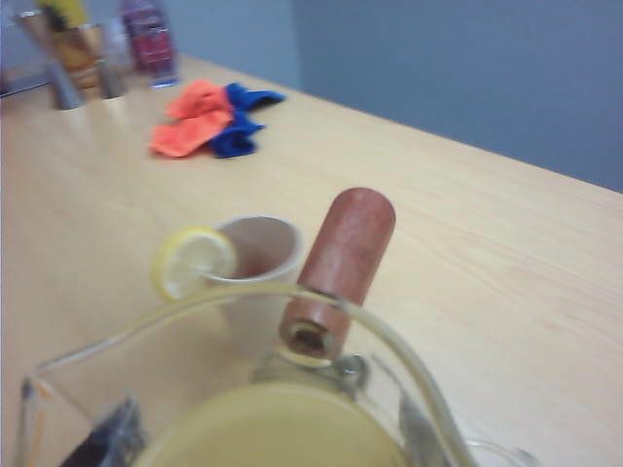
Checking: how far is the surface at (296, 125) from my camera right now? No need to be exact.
Roughly 0.70 m.
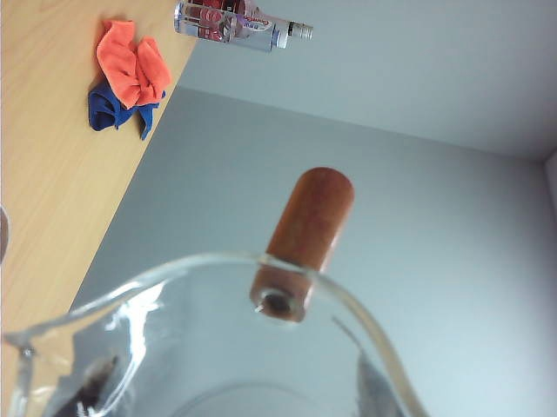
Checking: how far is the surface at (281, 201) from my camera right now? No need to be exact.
Roughly 2.11 m.
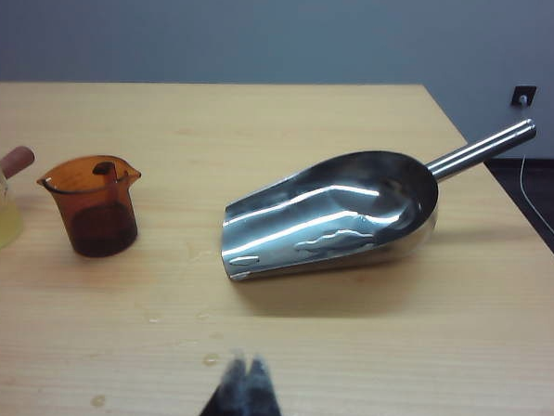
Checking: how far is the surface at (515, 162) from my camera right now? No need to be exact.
Roughly 2.03 m.
